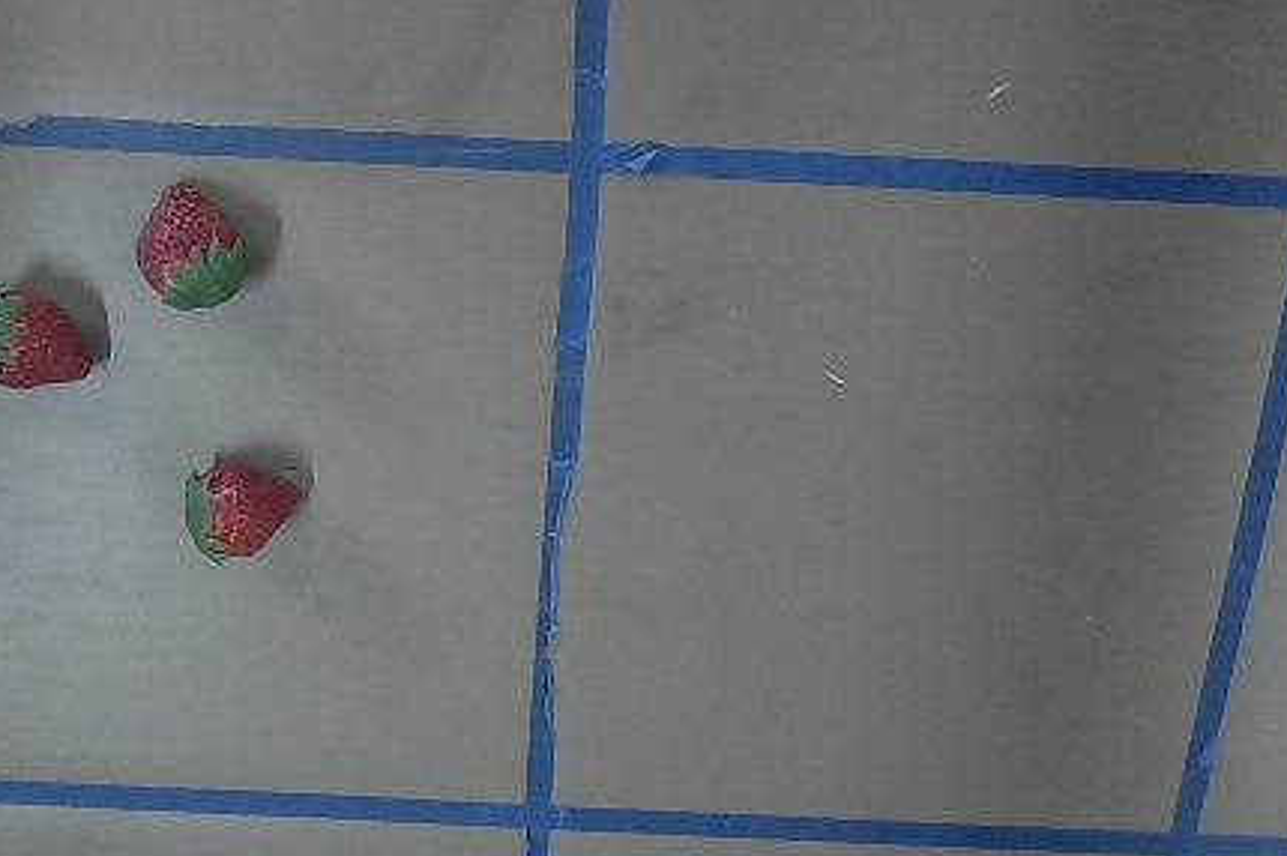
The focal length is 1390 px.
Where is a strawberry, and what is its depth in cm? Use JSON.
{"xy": [190, 243], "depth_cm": 42.0}
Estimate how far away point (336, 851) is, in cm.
51.0
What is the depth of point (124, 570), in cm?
47.9
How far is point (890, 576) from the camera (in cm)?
47.9
